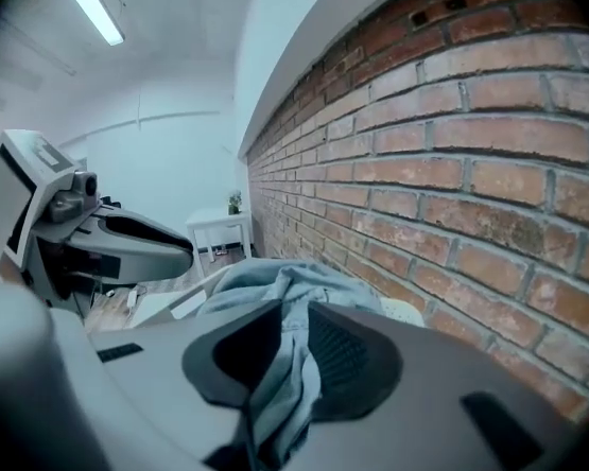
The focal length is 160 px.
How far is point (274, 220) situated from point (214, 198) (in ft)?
5.045

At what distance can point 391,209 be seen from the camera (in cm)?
28.5

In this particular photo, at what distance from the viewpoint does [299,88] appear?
50.0cm

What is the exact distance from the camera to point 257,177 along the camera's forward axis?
154.0 cm

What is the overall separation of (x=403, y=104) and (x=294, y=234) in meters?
0.672

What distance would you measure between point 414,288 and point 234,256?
7.817 feet

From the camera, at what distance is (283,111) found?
681 mm

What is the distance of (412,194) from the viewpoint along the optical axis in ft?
0.777

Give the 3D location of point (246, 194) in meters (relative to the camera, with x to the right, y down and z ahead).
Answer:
(-0.711, -0.601, 2.276)

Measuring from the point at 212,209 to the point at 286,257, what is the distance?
1.363 metres

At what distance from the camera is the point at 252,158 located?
169.8 centimetres

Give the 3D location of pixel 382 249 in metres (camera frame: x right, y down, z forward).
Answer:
(0.191, 0.033, 0.320)

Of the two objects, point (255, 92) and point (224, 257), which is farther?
point (224, 257)

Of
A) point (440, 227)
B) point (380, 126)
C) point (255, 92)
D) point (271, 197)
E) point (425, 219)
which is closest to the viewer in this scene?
point (440, 227)

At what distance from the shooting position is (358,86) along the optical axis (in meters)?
0.272

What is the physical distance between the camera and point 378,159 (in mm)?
288

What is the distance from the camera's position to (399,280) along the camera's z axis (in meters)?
0.287

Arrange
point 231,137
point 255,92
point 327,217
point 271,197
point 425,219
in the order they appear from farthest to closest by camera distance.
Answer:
1. point 231,137
2. point 271,197
3. point 255,92
4. point 327,217
5. point 425,219

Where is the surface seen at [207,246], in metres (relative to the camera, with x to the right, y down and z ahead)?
(-1.309, 0.178, 2.254)

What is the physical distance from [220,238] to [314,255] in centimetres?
220.4

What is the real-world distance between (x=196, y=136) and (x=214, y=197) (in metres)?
0.930

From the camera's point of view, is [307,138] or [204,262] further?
[204,262]

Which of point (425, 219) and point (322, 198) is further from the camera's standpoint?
point (322, 198)
